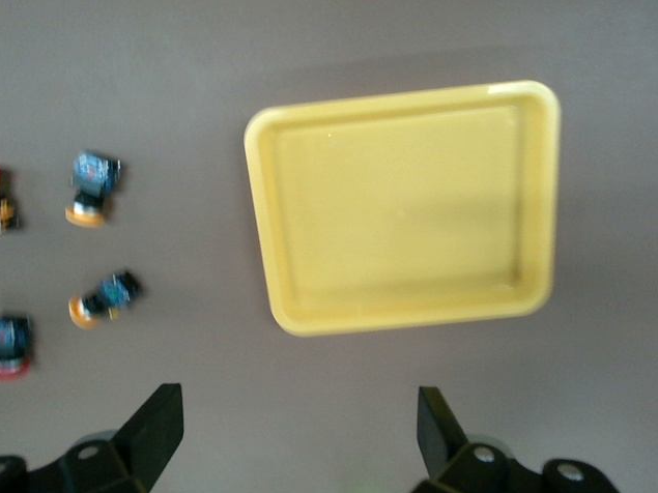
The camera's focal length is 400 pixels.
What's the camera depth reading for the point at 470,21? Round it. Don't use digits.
Forty-two centimetres
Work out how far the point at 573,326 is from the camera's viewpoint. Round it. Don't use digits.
Fifty-one centimetres
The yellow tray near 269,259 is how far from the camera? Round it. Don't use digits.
Forty-seven centimetres
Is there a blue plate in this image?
No
